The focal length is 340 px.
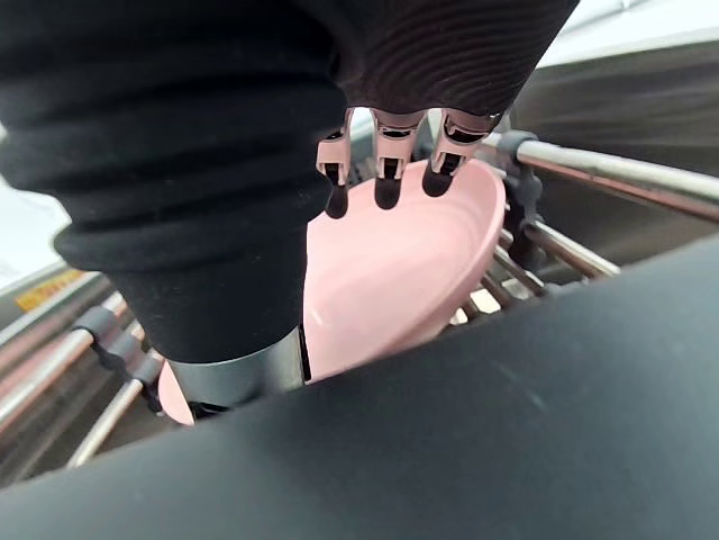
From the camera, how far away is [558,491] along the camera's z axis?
3.5cm

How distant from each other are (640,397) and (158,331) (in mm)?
69

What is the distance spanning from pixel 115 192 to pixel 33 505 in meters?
0.050

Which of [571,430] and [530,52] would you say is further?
[530,52]

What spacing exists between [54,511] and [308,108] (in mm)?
71

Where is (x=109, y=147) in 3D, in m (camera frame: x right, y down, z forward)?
(-0.030, -0.017, 0.043)

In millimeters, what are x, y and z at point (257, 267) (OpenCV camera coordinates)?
(-16, -3, 59)

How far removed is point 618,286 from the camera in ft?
0.137

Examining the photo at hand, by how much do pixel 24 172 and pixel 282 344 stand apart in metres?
0.049

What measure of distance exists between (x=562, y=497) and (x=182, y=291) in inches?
2.27

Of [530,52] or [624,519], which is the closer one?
[624,519]

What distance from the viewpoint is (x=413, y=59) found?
68mm

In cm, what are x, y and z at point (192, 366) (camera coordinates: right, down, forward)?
(-3.1, 1.7, 6.7)

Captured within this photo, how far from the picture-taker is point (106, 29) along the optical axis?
0.036 metres

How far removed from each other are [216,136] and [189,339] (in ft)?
0.120

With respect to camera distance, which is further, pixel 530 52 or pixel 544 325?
pixel 530 52

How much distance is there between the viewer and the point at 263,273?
0.060m

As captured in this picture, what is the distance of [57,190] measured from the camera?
0.157 ft

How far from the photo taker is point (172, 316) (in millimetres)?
60

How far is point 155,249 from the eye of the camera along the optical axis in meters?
0.051

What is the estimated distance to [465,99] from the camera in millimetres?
83
